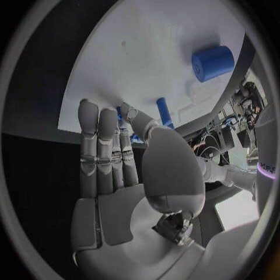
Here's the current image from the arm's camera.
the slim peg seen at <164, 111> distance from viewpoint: 4.8in
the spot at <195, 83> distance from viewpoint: 4.6in
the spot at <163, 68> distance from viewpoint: 3.5in
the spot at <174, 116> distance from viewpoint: 9.1in
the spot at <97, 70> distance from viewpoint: 2.7in
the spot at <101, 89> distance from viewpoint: 3.6in
